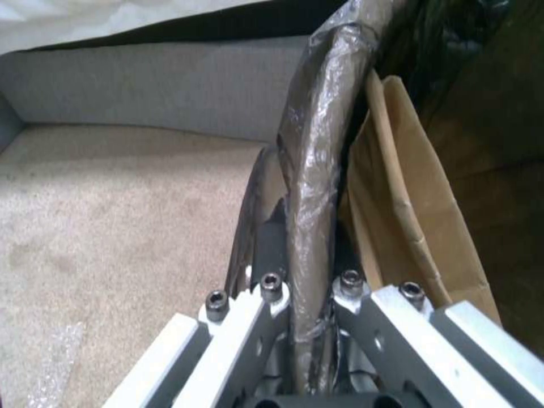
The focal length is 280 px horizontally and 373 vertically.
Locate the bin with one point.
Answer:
(408, 215)

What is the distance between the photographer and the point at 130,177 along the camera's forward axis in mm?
613

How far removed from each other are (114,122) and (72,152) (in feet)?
0.363

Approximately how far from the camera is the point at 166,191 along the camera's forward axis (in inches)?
23.12

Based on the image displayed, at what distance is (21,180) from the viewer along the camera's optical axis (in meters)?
0.627

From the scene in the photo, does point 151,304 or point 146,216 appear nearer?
point 151,304

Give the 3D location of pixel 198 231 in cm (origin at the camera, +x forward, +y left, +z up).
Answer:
(52.7, 14.0, -3.5)

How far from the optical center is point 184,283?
1.541 feet

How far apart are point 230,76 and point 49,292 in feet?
1.378

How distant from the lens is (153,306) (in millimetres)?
447

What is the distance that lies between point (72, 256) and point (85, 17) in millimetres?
312

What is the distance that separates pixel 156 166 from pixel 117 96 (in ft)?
0.555

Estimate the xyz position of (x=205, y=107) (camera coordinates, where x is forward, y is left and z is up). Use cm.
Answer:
(59.4, 14.2, 15.9)

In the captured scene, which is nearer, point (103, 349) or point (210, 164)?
point (103, 349)

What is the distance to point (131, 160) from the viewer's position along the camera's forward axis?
25.31 inches

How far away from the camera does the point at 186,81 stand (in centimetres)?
56.2

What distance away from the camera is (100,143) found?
697mm

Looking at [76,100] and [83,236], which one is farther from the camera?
[76,100]
